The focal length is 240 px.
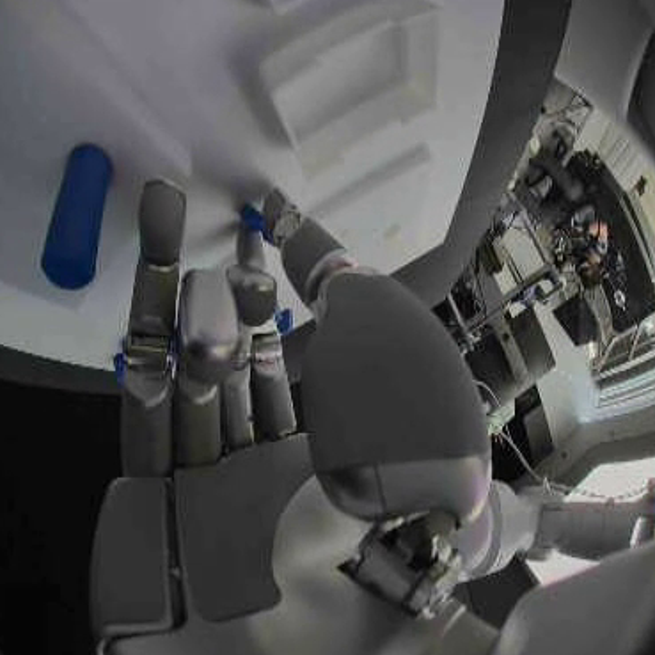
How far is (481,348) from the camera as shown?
1.152 meters

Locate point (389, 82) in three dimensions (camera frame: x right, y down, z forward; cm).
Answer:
(3.3, -9.1, 8.7)

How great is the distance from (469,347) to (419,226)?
3.656 feet

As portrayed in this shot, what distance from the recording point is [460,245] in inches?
13.29

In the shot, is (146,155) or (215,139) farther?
(215,139)

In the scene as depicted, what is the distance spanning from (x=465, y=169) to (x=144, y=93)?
0.728ft

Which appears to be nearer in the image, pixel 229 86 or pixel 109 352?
pixel 229 86

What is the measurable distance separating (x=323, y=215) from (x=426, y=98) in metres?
0.083

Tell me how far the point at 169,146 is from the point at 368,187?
11.4 centimetres

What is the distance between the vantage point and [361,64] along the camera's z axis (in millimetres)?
77

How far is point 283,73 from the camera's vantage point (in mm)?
61

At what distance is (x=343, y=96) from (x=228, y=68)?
0.052 metres

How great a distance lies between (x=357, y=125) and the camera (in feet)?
0.303

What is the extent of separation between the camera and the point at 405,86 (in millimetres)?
88

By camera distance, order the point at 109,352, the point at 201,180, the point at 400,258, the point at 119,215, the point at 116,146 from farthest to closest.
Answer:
1. the point at 400,258
2. the point at 109,352
3. the point at 201,180
4. the point at 119,215
5. the point at 116,146

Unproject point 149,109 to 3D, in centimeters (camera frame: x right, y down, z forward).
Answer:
(-6.4, -6.4, 5.6)

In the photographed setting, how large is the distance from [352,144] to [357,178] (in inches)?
1.83

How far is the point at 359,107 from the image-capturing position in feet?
0.306

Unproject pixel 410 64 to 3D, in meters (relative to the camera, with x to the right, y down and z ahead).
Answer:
(0.042, -0.094, 0.079)

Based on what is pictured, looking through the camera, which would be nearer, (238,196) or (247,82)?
(247,82)

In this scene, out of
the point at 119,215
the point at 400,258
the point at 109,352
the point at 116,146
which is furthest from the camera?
the point at 400,258

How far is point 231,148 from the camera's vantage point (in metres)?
0.088

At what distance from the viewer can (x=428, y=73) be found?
0.238 ft
